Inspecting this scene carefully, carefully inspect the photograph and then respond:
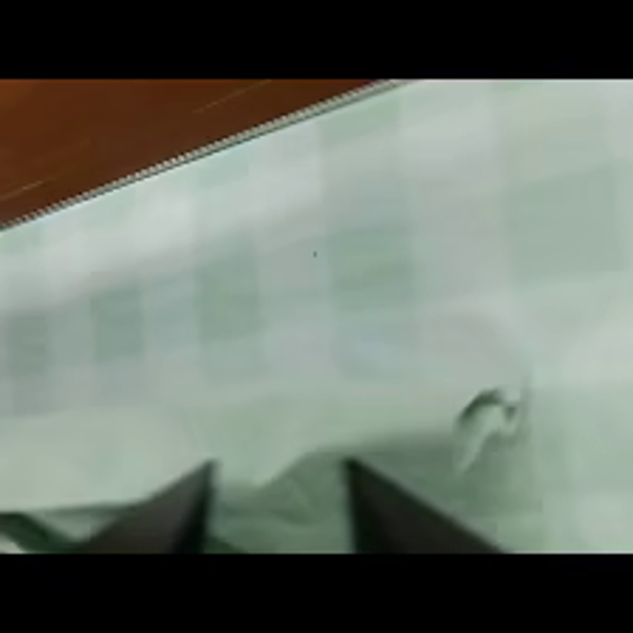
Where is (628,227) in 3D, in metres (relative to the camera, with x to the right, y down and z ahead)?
(0.130, -0.046, 0.238)

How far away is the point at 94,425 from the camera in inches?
15.02

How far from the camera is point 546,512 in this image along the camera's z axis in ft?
0.813

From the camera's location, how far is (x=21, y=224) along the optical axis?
0.424 metres

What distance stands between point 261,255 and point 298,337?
47mm

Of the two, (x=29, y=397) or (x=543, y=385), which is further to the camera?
(x=29, y=397)

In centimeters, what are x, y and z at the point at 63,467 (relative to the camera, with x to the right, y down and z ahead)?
(-12.8, 7.1, 39.4)

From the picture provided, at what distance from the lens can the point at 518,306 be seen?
0.835 feet

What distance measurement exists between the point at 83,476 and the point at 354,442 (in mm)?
179

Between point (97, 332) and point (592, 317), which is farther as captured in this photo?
point (97, 332)

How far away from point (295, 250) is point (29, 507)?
0.241 meters

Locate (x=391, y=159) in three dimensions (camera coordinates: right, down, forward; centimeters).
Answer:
(5.2, -8.5, 28.7)

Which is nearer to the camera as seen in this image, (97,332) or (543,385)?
(543,385)

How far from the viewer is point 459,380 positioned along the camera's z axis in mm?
267

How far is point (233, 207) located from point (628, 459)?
0.211 meters

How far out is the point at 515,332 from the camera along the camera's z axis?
0.254 m

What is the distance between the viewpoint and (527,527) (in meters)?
0.251

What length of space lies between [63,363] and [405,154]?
9.38 inches

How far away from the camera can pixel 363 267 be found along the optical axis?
29.2 cm

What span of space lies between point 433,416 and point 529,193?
0.320ft

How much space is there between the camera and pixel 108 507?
37.3 centimetres
